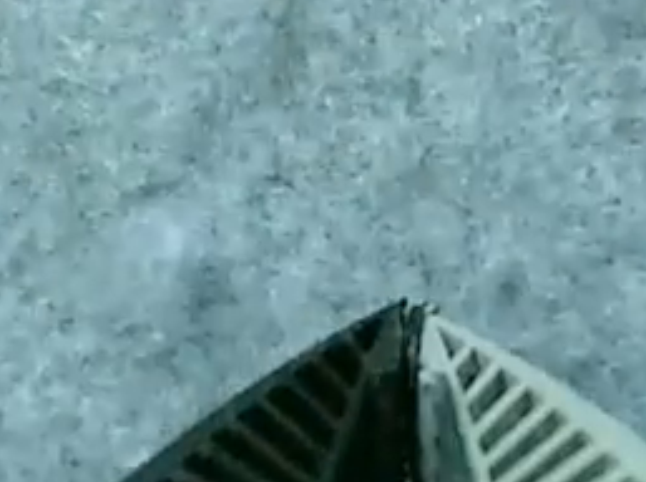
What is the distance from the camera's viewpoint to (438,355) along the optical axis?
117 mm

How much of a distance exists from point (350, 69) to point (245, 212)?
0.02 metres

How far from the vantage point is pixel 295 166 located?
0.442 feet

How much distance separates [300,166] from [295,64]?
0.01 meters

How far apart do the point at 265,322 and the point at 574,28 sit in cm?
5.0

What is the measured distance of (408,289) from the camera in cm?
13.1

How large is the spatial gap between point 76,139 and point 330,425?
54 mm

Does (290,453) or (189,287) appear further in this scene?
(189,287)

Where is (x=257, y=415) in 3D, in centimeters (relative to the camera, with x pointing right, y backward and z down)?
(-0.6, -11.1, 1.7)

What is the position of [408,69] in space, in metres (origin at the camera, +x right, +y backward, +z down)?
(0.010, -0.129, -0.020)

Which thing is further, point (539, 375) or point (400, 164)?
point (400, 164)

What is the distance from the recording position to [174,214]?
0.460 ft

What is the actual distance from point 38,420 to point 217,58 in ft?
0.17

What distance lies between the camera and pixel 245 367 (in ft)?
0.45

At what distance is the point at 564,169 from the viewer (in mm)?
124

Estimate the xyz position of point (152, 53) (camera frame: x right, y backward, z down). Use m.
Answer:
(-0.021, -0.140, -0.023)

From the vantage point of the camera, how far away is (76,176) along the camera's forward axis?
5.68 inches

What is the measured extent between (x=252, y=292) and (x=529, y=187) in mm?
36

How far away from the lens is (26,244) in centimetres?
14.7

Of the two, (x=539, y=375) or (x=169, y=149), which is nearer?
(x=539, y=375)

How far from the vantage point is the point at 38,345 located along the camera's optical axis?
147 millimetres
